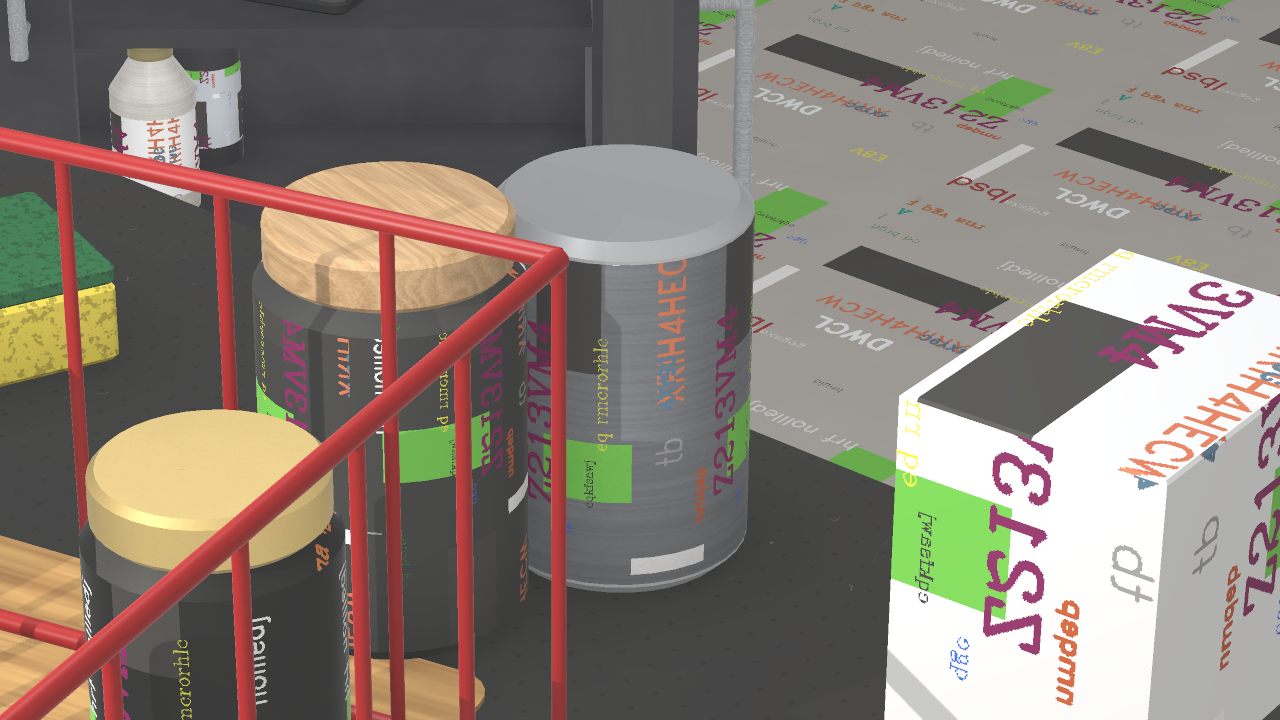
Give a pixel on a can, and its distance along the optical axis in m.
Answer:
[641, 362], 1.021 m

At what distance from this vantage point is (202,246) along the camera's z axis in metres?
1.261

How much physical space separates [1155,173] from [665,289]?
2.029 m

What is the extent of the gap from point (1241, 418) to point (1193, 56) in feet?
8.022

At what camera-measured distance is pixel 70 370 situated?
980 millimetres

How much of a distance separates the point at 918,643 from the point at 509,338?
0.190 meters

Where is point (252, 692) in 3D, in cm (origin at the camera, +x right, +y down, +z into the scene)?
(-8.3, 7.1, 79.6)

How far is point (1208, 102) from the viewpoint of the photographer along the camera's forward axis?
123.12 inches

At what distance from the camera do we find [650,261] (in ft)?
3.305

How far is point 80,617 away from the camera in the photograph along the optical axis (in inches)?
40.96

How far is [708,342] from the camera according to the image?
1.028 metres

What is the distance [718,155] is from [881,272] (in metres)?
0.248

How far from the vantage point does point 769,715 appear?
100.1 centimetres

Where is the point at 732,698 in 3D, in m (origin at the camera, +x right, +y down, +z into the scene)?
(0.025, 0.092, 1.009)

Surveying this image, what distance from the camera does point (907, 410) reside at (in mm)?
823

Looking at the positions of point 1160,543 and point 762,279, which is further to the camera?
point 762,279

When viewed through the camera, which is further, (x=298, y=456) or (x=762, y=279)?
(x=762, y=279)

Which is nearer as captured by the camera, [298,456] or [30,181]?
[298,456]
